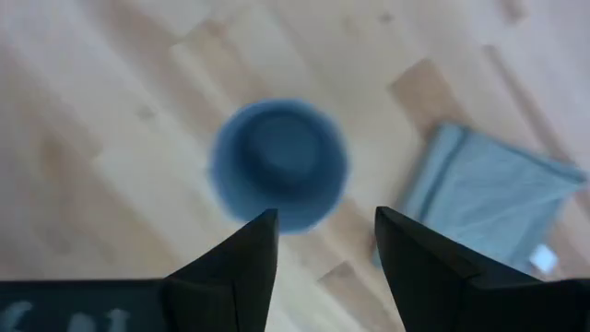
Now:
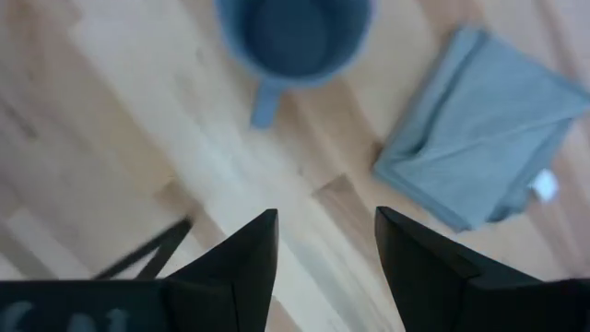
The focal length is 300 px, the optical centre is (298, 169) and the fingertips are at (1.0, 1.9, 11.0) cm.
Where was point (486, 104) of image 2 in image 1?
[477, 191]
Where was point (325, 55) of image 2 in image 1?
[316, 167]
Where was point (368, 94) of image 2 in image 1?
[360, 189]
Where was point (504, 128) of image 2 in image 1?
[497, 211]
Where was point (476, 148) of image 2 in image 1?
[472, 231]
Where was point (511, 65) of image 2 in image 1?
[496, 156]
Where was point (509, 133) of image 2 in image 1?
[503, 215]
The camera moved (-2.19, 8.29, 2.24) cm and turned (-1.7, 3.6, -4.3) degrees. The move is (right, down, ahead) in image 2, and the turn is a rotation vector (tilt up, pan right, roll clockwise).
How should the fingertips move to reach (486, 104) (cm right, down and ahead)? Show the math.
In image 1: (477, 191)
Lens distortion: small
With the camera's turn undone = (477, 191) rotated by (1.7, -3.6, 4.3) degrees = (450, 194)
Shift in y = 194 − 104 = 90 px
Pixels from centre = 194 − 169 = 25 px
Depth = (focal length × move down − pixels from centre × move ahead) / shift = (300 × 8.29 − 25 × 2.24) / 90 = (2487 − 56) / 90 = 2431 / 90 = 27.0 cm
Right of the camera ≈ 17.2 cm
Down from the camera ≈ -5.9 cm
From the fingertips = (right, down, depth) − fingertips = (17.2, -5.9, 27.0) − (1.0, 1.9, 11.0) = (16.2, -7.8, 16.0) cm
Between the fingers? no
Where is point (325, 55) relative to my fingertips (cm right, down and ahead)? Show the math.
In image 1: (316, 167)
Lens distortion: small
With the camera's turn undone = (316, 167) rotated by (1.7, -3.6, 4.3) degrees = (298, 159)
Shift in y = 159 − 55 = 104 px
Pixels from centre = 159 − 169 = -10 px
Depth = (focal length × move down − pixels from centre × move ahead) / shift = (300 × 8.29 − (-10) × 2.24) / 104 = (2487 − (-22.4)) / 104 = 2509.4 / 104 = 24.1 cm
Right of the camera = (x − centre x) × depth / focal length = (325 − 298) × 24.1 / 300 = 2.2 cm
Down from the camera = (y − centre y) × depth / focal length = (55 − 169) × 24.1 / 300 = -9.2 cm
From the fingertips = (right, down, depth) − fingertips = (2.2, -9.2, 24.1) − (1.0, 1.9, 11.0) = (1.2, -11.1, 13.1) cm
Between the fingers? no
